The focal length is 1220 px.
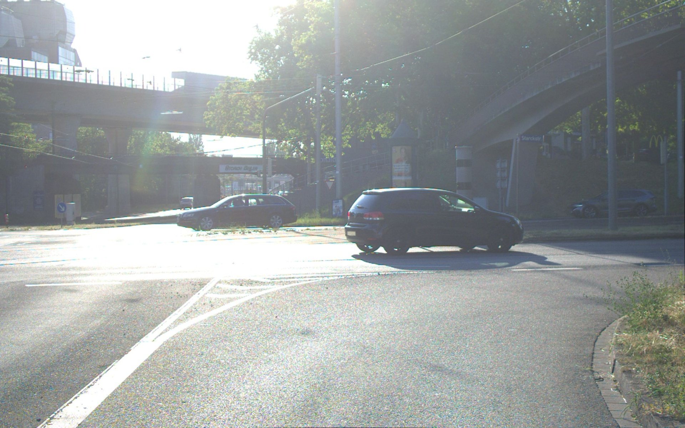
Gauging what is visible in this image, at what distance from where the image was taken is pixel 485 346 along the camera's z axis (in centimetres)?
1196

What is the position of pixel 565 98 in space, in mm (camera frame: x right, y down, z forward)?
(11432, -5605, 62086)

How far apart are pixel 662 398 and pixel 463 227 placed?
1879 cm

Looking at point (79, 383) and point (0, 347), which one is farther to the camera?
point (0, 347)

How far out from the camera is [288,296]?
17.2m

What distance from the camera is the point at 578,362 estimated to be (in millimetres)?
10921

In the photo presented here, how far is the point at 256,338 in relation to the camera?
12.4 metres

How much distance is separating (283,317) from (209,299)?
270 cm

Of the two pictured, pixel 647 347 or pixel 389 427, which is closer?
pixel 389 427

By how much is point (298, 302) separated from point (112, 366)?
19.4 feet

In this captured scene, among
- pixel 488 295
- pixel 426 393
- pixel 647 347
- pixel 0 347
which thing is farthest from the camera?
pixel 488 295

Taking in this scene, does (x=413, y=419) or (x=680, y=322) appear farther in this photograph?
(x=680, y=322)

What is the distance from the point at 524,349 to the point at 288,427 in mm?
4464

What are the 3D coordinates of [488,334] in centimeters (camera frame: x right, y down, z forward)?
(158, 132, 1302)

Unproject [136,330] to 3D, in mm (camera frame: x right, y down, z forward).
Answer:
(-2194, 1291, 13154)

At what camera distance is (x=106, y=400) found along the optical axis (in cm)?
888

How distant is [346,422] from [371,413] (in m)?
0.36

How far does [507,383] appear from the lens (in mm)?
9645

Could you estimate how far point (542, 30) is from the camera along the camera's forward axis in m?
79.2

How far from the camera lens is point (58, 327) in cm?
1382

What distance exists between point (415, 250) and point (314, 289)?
34.3 ft

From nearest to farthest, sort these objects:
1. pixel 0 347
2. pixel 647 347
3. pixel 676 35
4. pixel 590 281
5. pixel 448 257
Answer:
pixel 647 347 → pixel 0 347 → pixel 590 281 → pixel 448 257 → pixel 676 35

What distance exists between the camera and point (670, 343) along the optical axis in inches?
432
